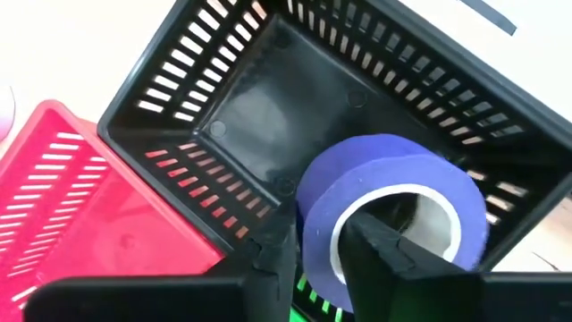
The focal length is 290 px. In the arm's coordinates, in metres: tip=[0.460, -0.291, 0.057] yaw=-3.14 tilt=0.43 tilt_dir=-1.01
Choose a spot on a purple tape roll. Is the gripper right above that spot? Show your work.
Purple tape roll: at (392, 170)
Going straight down, the gripper lands at: (318, 210)
Gap right in the image ≈ 0.024 m
Gap up in the image ≈ 0.016 m
Image right, in the arm's axes = (cos(yaw), sin(yaw)) = (cos(-3.14), sin(-3.14)) = (-1.000, -0.002)
Image up, in the arm's axes = (-sin(yaw), cos(yaw)) = (0.002, -1.000)
Move = gap right * image right + gap up * image up = 0.024 * (-1.000, -0.002) + 0.016 * (0.002, -1.000) = (-0.024, -0.016) m
New position = tip + move = (0.460, -0.291) + (-0.024, -0.016) = (0.436, -0.307) m
Distance to move = sqrt((-0.024)^2 + (-0.016)^2) = 0.029 m
Lined up (within 0.02 m)? 0.029 >= 0.02, so no
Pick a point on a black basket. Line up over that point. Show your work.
Black basket: at (267, 98)
Going straight down, the gripper lands at: (318, 210)
Gap right in the image ≈ -0.035 m
Gap up in the image ≈ 0.053 m
Image right, in the arm's axes = (cos(yaw), sin(yaw)) = (cos(-3.14), sin(-3.14)) = (-1.000, -0.002)
Image up, in the arm's axes = (-sin(yaw), cos(yaw)) = (0.002, -1.000)
Move = gap right * image right + gap up * image up = -0.035 * (-1.000, -0.002) + 0.053 * (0.002, -1.000) = (0.035, -0.053) m
New position = tip + move = (0.460, -0.291) + (0.035, -0.053) = (0.495, -0.344) m
Distance to move = sqrt(0.035^2 + (-0.053)^2) = 0.064 m
Already lined up (within 0.02 m)? 0.064 >= 0.02, so no
